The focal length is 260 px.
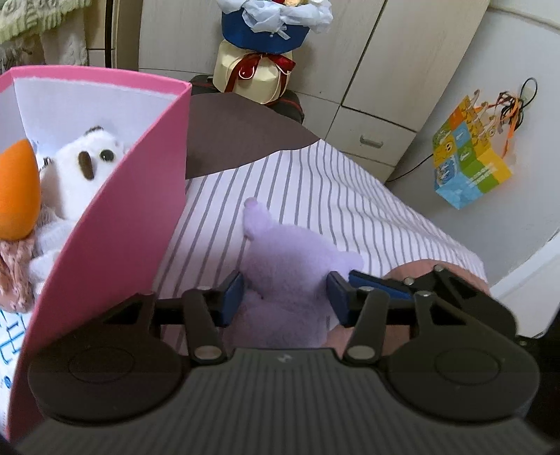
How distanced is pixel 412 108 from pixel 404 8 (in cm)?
36.8

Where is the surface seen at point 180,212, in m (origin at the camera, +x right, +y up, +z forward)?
(-0.081, 0.002, 0.197)

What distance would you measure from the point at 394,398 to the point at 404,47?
34.56 inches

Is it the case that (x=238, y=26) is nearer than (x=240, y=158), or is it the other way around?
(x=240, y=158)

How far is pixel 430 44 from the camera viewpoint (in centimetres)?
59.3

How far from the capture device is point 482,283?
262 millimetres

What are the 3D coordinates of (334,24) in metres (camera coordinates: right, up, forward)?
(0.147, 0.546, 0.587)

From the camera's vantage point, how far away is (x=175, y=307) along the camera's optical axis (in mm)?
87

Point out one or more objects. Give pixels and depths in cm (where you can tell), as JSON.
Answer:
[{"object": "white plush", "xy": [84, 175], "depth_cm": 11.7}, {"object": "orange egg-shaped sponge", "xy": [18, 189]}, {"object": "colourful paper bag", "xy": [469, 165], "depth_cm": 46.9}, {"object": "flower bouquet", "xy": [266, 46], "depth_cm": 45.5}, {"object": "pink box", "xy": [116, 224], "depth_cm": 8.7}, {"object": "purple plush toy", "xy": [287, 270], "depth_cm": 14.8}]

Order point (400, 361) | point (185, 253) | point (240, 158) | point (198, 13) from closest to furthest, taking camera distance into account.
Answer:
point (400, 361) → point (185, 253) → point (240, 158) → point (198, 13)

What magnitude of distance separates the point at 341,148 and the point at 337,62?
0.342m

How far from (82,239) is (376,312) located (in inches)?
3.91

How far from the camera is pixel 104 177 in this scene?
12.5 cm

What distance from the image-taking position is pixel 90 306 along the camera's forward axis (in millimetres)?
73

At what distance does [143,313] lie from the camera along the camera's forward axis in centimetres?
7.2

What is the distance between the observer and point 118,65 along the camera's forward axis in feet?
2.392

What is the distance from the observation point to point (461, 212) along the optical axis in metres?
0.602

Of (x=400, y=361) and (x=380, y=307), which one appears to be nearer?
(x=400, y=361)
